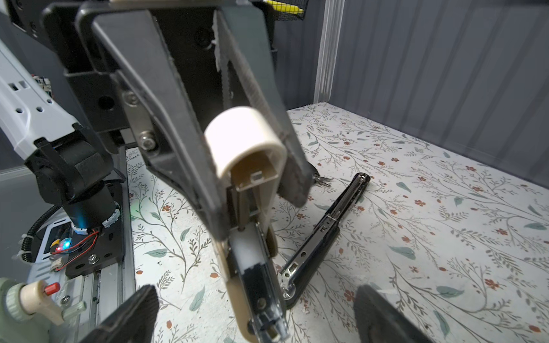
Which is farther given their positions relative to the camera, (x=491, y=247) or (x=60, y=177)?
(x=491, y=247)

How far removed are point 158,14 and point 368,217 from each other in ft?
1.265

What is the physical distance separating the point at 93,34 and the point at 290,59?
2.530 ft

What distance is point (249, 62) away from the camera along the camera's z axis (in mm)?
77

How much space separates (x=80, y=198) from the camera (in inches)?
11.59

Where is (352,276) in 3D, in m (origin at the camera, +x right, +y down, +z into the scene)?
(0.101, 0.130, 0.294)

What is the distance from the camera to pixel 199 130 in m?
0.061

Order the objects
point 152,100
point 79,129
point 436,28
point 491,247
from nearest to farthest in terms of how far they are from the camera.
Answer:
point 152,100 → point 79,129 → point 491,247 → point 436,28

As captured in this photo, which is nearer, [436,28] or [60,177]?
[60,177]

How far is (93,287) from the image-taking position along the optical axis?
0.864 ft

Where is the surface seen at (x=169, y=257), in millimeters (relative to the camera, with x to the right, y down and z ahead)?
(-154, 118, 303)

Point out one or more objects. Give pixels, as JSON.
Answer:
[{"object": "white stapler", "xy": [249, 172]}]

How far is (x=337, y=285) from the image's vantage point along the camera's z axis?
283 mm

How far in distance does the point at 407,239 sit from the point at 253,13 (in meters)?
0.367

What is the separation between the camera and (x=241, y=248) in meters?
0.098

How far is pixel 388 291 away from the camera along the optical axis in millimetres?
280

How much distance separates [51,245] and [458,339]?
0.544 meters

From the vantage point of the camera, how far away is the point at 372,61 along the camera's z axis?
2.351 feet
